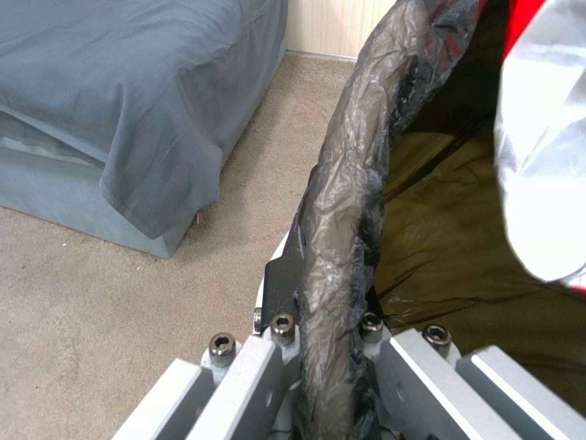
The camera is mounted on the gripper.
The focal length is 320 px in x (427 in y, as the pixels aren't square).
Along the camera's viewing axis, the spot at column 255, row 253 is 611 millimeters out.
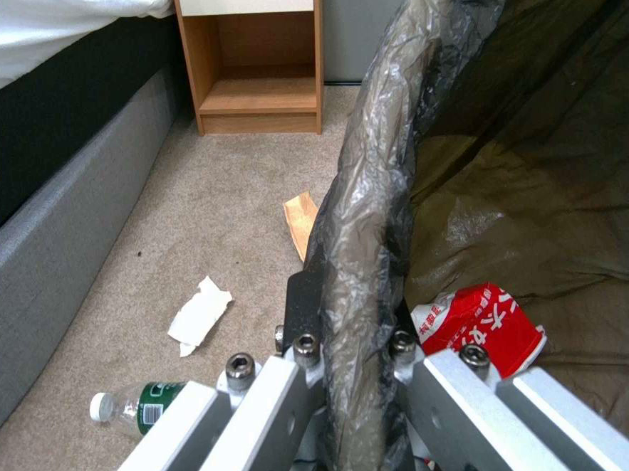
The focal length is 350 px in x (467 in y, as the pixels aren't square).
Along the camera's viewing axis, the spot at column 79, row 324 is 599 millimeters out.
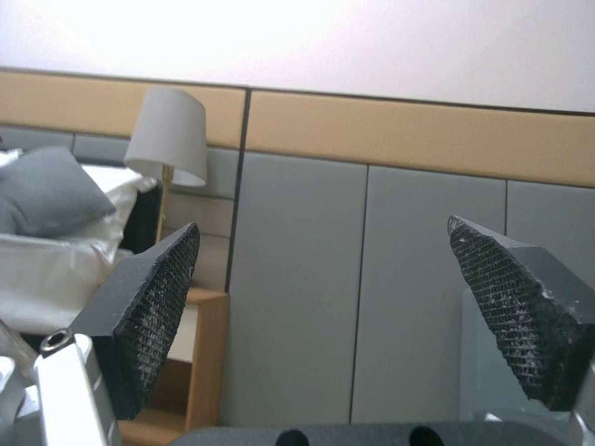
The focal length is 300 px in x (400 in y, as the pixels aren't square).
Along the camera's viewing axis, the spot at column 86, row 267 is 945 millimeters out.
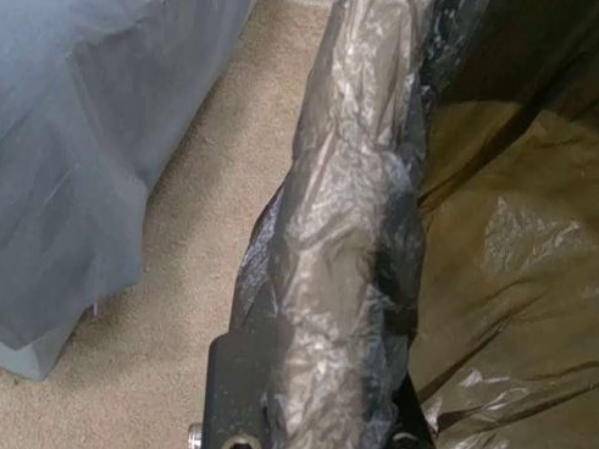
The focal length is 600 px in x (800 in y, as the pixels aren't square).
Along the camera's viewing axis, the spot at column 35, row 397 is 574 millimeters out.
